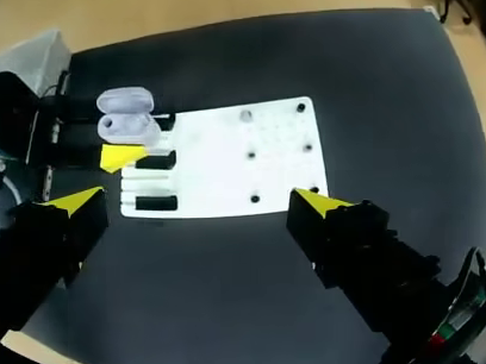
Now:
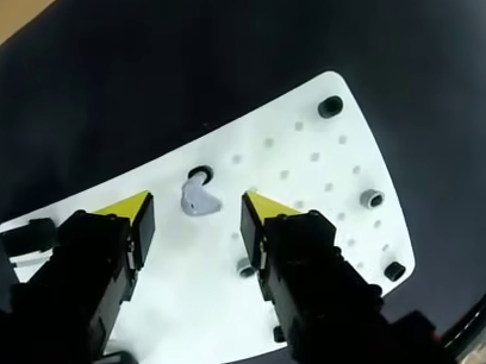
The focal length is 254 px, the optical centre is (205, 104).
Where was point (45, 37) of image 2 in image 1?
[190, 43]
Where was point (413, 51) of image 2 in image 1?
[354, 102]
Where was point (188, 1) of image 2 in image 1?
[262, 54]
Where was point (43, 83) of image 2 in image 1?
[184, 63]
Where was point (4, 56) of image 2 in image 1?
[158, 41]
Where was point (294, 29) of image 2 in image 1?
[299, 78]
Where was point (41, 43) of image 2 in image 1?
[187, 44]
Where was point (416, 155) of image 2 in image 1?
[338, 144]
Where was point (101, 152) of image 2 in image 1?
[207, 99]
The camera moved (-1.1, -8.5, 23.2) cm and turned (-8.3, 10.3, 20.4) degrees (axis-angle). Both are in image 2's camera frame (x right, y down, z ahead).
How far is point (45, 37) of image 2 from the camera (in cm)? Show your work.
Match in image 1: (190, 43)
Lens distortion: too large to triangulate
Estimated depth ≈ 18.9 cm
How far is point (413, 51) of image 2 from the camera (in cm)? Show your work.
Match in image 1: (354, 102)
Lens distortion: too large to triangulate
Estimated depth ≈ 13.6 cm
